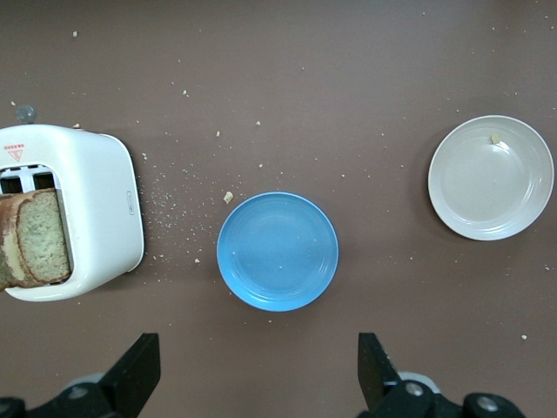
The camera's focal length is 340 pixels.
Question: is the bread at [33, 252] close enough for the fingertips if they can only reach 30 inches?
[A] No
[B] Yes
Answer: B

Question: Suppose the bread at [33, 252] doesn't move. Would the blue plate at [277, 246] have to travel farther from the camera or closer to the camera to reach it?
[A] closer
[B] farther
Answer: A

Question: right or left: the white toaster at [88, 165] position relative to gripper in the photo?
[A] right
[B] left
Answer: B

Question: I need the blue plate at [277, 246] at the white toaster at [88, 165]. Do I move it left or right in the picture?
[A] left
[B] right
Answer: A

